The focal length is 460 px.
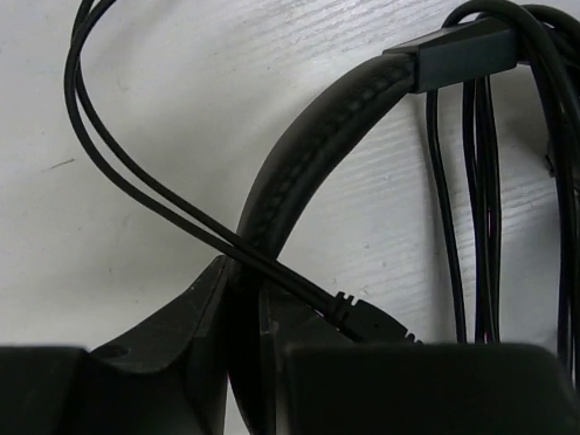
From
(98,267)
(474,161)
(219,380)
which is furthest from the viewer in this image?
(98,267)

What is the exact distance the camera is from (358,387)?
33 millimetres

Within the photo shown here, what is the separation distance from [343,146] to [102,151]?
0.326 feet

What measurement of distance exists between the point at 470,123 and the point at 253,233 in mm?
86

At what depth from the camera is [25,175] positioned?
168 mm

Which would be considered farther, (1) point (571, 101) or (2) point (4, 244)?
(2) point (4, 244)

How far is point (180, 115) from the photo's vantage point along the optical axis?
164 mm

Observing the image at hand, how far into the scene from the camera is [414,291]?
0.186m

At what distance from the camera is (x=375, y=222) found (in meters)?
0.177

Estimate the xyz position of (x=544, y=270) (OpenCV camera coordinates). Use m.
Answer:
(0.101, 0.021, 0.184)

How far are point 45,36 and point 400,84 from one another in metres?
0.124

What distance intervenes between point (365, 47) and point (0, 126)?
13.5 centimetres

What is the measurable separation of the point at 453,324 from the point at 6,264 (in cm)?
18.4

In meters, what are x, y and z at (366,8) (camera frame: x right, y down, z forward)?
(0.026, -0.071, 0.155)

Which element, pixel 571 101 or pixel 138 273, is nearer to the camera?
pixel 571 101

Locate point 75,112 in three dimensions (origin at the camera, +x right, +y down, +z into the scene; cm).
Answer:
(-7.7, -3.8, 16.1)

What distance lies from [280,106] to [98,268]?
9.6 cm

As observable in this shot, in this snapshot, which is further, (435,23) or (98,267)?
(98,267)

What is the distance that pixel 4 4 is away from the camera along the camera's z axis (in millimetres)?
151

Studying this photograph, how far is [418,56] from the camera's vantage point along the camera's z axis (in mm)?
113

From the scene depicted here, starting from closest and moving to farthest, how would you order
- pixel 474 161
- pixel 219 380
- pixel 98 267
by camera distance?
pixel 219 380 → pixel 474 161 → pixel 98 267

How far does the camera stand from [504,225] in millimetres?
179

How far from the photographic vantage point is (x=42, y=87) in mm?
159
